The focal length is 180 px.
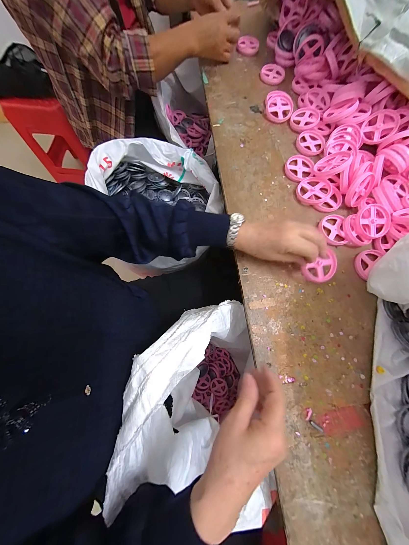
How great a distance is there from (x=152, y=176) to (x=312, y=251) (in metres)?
0.550

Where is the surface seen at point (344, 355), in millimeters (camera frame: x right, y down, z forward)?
(236, 141, 298)

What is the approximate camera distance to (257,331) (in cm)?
30.4

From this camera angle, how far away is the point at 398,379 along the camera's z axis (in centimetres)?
28.7

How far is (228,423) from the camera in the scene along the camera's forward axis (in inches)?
8.13

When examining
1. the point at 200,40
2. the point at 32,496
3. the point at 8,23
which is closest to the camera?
the point at 32,496

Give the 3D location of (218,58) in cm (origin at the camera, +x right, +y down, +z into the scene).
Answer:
(4.0, -58.5, 48.6)

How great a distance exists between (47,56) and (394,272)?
35.77 inches

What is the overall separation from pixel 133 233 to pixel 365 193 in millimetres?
472

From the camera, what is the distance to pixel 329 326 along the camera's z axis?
312mm

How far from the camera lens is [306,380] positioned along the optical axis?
0.936 feet

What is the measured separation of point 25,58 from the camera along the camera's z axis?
2.262 feet

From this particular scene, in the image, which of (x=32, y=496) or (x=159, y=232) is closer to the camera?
(x=32, y=496)

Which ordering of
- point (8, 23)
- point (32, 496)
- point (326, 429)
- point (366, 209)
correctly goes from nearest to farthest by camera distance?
point (32, 496)
point (326, 429)
point (366, 209)
point (8, 23)

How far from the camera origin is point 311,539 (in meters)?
0.233

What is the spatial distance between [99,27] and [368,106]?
0.625 m

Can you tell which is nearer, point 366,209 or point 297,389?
point 297,389

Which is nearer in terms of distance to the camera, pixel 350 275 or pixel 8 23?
pixel 350 275

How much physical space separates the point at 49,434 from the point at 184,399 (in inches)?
10.55

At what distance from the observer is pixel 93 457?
202 millimetres

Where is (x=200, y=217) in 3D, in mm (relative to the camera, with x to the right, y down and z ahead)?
(-6, -94, 301)

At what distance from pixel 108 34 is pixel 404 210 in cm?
73.0

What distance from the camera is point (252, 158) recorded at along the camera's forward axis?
1.347 feet
